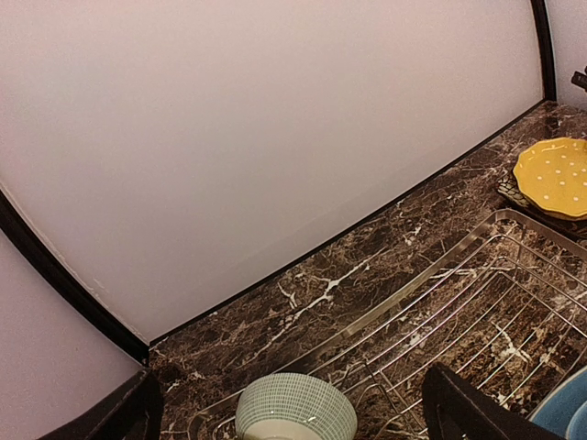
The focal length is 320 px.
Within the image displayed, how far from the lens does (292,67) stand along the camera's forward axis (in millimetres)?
430

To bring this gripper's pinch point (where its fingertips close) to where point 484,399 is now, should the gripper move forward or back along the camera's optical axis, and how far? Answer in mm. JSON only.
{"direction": "back", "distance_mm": 30}

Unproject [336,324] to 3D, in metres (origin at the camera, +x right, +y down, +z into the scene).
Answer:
(0.068, 0.140, 0.409)

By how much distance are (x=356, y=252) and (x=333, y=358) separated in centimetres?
18.9

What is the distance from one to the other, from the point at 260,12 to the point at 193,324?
52.0 centimetres

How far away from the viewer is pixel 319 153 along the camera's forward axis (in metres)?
0.501

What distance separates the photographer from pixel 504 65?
538 millimetres

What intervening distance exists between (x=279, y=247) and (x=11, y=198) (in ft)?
1.554

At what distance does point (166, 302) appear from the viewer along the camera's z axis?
21.05 inches

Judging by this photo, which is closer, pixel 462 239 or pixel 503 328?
pixel 503 328

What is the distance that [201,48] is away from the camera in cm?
38.1

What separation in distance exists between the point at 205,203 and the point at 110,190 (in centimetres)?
15.2

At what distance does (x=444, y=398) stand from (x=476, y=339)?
29.4cm

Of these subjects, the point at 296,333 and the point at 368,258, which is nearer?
the point at 296,333

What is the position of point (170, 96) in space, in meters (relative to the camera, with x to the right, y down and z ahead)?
(-0.162, -0.174, 0.397)

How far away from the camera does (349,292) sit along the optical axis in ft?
1.447

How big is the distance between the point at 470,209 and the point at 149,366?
612mm

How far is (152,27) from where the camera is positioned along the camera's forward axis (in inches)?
13.65

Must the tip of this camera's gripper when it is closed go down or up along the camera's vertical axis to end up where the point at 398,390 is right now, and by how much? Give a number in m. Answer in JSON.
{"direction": "down", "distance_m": 0.133}

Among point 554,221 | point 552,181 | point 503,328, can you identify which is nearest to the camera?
point 503,328

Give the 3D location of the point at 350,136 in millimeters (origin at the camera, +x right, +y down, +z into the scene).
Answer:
(108, -141, 505)

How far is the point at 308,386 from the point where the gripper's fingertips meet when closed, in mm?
160

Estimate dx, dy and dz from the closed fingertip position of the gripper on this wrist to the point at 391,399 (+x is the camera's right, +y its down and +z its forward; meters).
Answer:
(0.113, 0.141, 0.201)

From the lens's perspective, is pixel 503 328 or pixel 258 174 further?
pixel 258 174

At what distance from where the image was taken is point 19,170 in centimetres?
35.7

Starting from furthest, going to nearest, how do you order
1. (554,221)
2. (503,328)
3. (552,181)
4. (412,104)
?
(412,104), (552,181), (554,221), (503,328)

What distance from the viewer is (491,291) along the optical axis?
332mm
